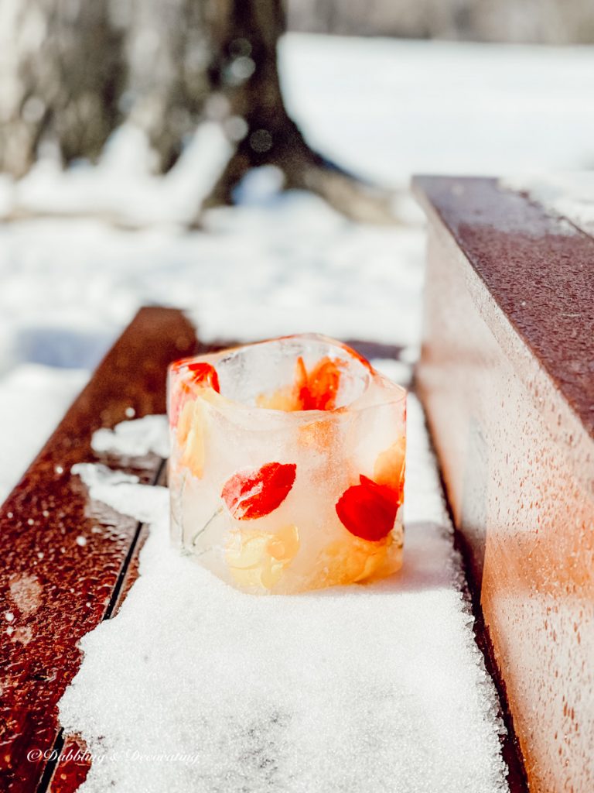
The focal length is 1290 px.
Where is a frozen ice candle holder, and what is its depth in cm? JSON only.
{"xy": [287, 465], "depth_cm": 59.9}
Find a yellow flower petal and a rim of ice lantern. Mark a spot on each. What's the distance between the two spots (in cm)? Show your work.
Yellow flower petal: at (261, 555), depth ≈ 61.5 cm
Rim of ice lantern: at (256, 371), depth ≈ 69.0 cm
Offset in the image plane ≈ 9.0 cm
Depth offset = 69.0 - 61.5 = 7.5 cm
Distance = sqrt(offset in the image plane^2 + depth offset^2) = sqrt(9.0^2 + 7.5^2) = 11.7 cm
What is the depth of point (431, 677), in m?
0.582
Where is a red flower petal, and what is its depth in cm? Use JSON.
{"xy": [258, 490], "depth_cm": 60.0}
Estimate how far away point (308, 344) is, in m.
0.689
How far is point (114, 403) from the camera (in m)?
0.876
